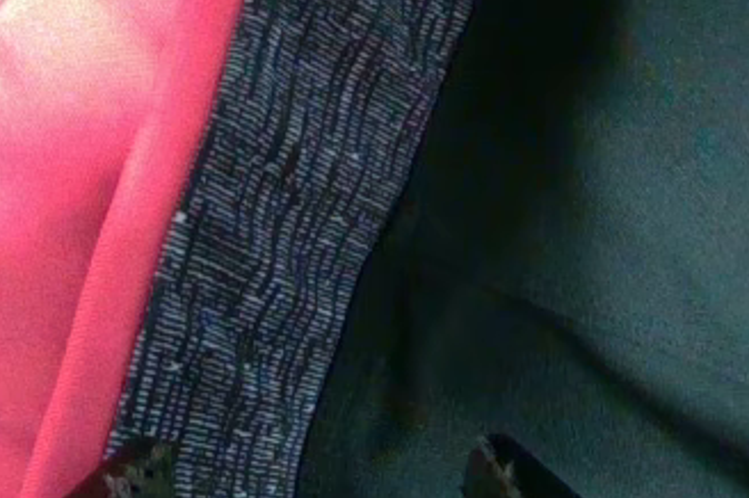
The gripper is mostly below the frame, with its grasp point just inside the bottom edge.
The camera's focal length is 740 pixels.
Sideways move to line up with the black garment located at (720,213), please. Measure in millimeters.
94 mm right
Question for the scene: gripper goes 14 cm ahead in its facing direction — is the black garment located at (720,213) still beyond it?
No
